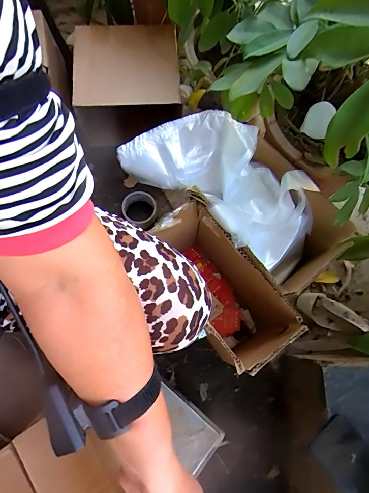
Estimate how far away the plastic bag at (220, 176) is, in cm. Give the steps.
Edges: (146, 131), (304, 239)
Physical size ≈ 38.0 cm
Apparent size = √((304 − 146)² + (239 − 131)²) = 191 px
Focal length ≈ 300 px
Distance from the camera = focal length × physical size ÷ apparent size = 300 × 38.0 ÷ 191 = 59.7 cm
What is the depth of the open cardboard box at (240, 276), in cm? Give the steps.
Edges: (164, 216), (277, 355)
Physical size ≈ 37.3 cm
Apparent size = √((277 − 164)² + (355 − 216)²) = 179 px
Distance from the camera = focal length × physical size ÷ apparent size = 300 × 37.3 ÷ 179 = 62.5 cm
